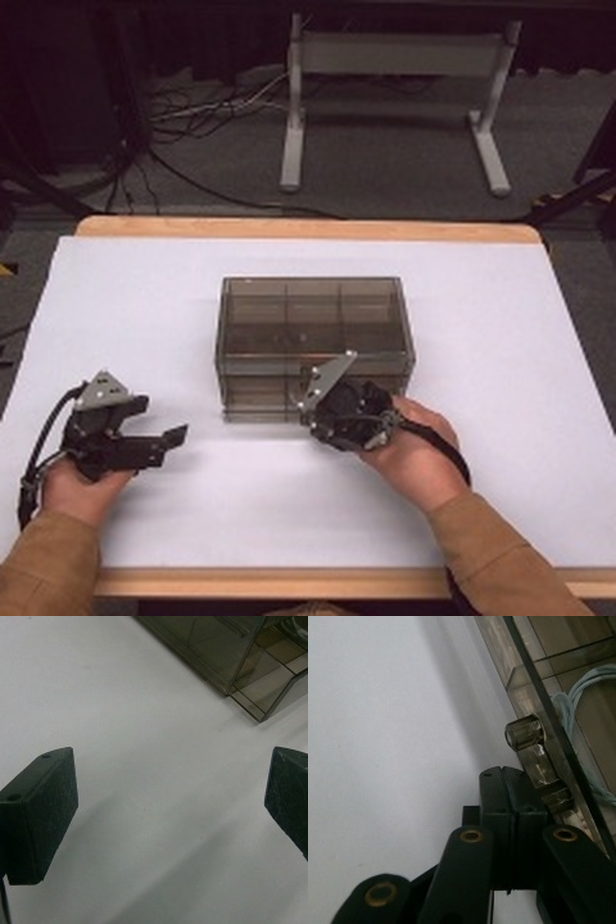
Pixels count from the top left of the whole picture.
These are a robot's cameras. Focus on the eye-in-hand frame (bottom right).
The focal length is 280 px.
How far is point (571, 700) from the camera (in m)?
0.12
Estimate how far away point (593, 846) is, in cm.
6.2
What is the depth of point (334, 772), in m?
0.11
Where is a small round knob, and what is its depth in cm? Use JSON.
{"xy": [525, 733], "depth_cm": 8.5}
